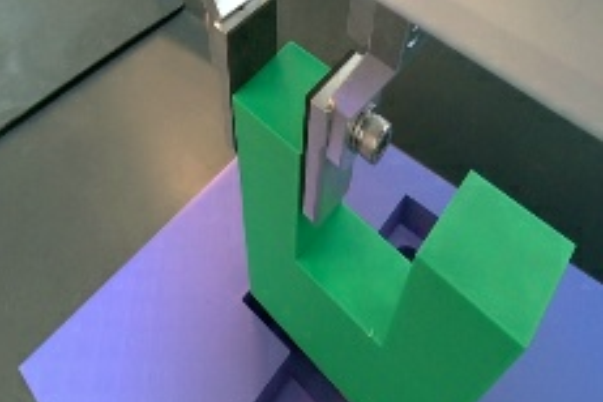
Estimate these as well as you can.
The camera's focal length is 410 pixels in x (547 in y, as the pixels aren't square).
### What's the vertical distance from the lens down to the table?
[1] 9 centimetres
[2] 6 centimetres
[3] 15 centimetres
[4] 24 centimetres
4

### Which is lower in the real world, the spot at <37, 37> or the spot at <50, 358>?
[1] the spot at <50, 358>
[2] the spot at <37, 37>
2

